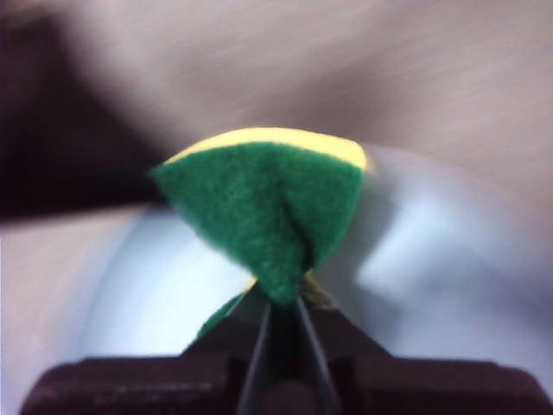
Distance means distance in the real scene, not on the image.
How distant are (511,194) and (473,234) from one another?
36 millimetres

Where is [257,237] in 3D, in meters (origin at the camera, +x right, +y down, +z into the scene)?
(-0.007, 0.009, 0.113)

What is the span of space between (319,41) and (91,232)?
0.236 meters

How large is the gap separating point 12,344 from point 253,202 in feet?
0.906

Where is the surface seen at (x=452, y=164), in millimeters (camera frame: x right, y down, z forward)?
(115, -28, 266)

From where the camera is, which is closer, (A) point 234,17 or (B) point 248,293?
(B) point 248,293

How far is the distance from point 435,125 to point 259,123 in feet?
0.420

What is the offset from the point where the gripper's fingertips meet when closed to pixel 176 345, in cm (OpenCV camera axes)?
(-6.9, 6.5, 12.1)

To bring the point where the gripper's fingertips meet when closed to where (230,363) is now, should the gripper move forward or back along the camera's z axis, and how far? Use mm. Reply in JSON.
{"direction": "back", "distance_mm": 74}

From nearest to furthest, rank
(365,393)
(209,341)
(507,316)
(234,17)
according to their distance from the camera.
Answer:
(365,393) < (209,341) < (507,316) < (234,17)

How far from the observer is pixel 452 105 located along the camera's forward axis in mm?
280

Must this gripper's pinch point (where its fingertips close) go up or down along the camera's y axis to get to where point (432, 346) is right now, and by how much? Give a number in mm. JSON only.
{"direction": "down", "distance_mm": 57}

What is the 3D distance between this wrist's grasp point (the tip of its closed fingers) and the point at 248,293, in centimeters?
2.4

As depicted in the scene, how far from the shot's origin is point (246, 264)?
0.368 ft

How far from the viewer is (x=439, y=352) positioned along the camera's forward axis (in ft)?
0.755

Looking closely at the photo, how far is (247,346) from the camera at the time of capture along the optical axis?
0.084 meters

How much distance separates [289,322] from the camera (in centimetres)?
11.2

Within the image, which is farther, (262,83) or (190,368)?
(262,83)

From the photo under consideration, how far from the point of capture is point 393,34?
0.307 metres

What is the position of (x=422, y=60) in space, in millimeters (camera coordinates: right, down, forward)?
(105, -110, 295)

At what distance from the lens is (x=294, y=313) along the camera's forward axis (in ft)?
0.355

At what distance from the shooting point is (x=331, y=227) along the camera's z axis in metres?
0.127

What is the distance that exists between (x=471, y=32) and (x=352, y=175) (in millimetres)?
234

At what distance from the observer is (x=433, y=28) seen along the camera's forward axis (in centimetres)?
30.3

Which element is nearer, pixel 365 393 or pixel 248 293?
pixel 365 393

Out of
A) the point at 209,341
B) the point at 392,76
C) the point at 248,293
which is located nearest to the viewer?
the point at 209,341

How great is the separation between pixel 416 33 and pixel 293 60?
0.318 ft
